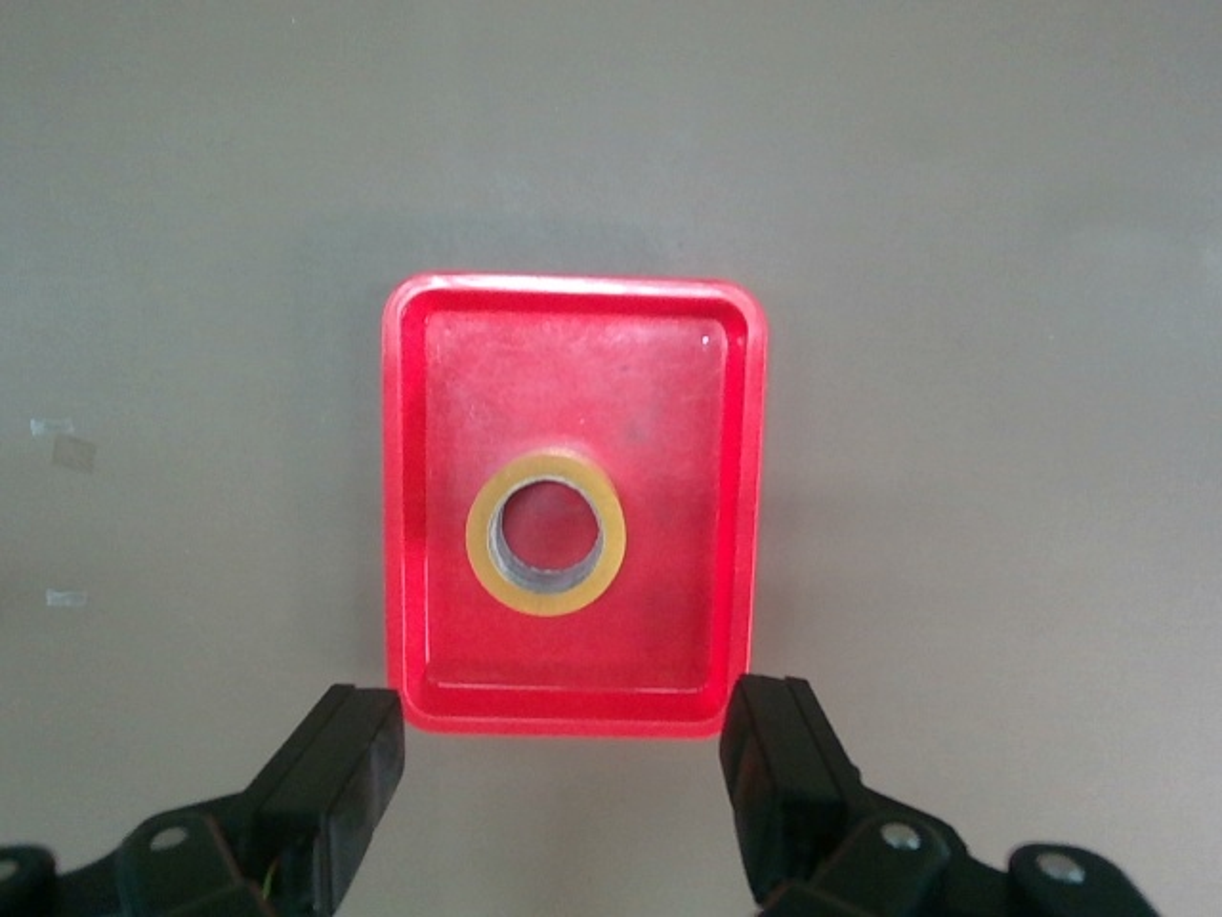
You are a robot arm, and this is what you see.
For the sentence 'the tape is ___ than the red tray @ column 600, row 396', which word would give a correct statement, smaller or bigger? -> smaller
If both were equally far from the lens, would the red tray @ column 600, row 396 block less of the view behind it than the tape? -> no
